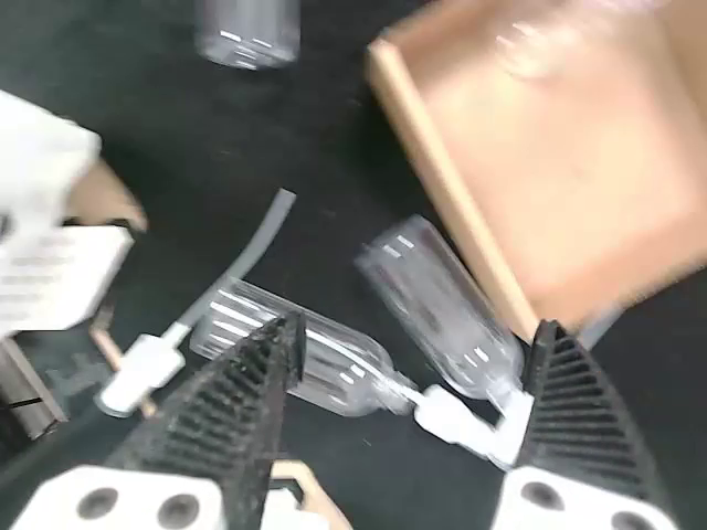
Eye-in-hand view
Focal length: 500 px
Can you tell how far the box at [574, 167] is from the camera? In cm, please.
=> 27.5 cm
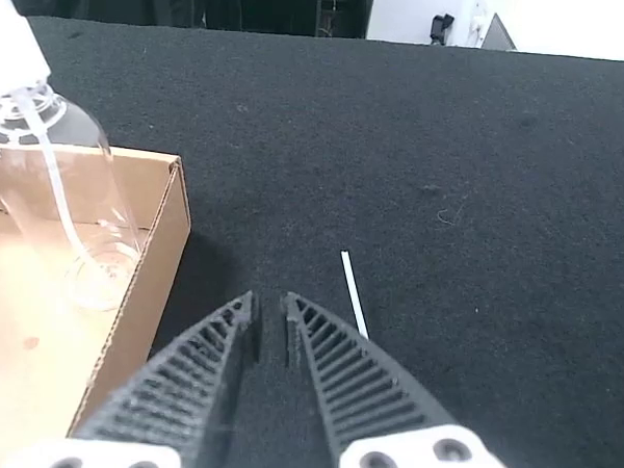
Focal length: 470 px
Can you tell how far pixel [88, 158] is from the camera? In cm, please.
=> 17.0 cm
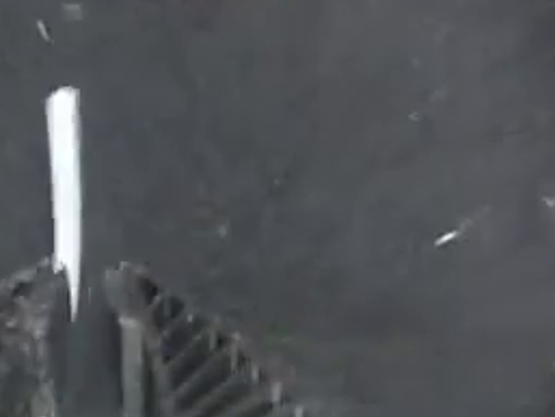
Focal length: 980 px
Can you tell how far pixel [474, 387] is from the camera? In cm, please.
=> 16.3 cm
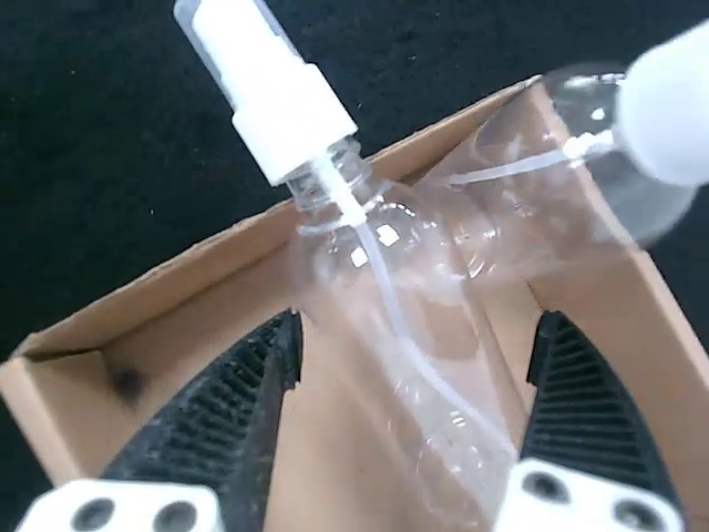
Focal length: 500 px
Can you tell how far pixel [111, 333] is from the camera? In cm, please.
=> 14.8 cm
